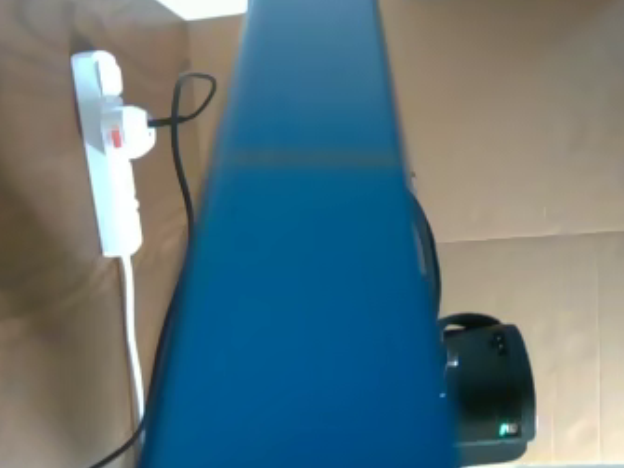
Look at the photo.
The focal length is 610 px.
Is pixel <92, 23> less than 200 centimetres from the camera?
yes

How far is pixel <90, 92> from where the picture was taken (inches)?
23 inches

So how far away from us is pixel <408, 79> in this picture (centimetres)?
97 centimetres

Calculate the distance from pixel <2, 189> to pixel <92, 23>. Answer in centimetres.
27 centimetres

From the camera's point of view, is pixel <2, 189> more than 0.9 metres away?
no

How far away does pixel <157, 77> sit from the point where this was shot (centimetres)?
85 centimetres

